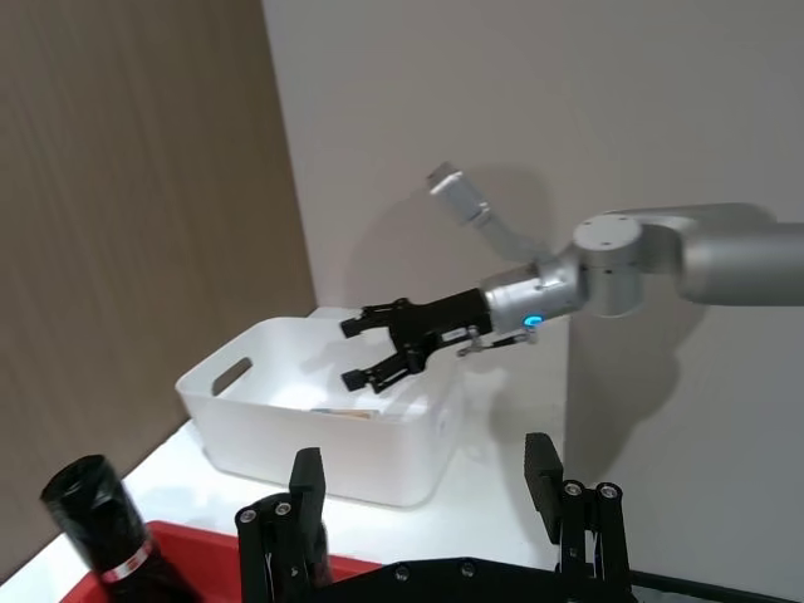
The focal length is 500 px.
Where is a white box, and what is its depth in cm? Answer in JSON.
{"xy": [266, 413], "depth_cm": 49.0}
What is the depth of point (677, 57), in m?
0.659
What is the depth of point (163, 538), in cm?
40.7
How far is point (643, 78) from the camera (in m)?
0.680
